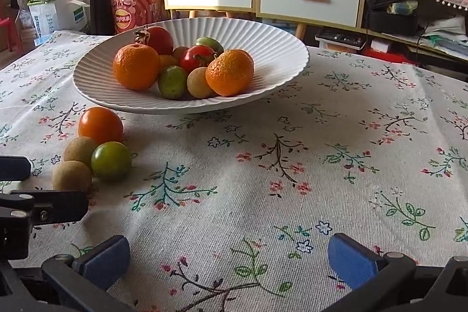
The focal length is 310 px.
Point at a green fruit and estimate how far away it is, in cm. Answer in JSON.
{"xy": [110, 159], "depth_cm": 18.3}
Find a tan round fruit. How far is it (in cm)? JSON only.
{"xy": [197, 86], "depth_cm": 23.9}
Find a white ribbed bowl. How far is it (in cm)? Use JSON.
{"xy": [280, 56], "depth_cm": 26.6}
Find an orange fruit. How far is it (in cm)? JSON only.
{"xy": [135, 65], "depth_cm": 22.9}
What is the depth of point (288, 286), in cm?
13.4
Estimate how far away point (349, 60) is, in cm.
33.4
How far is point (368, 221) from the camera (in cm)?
16.0
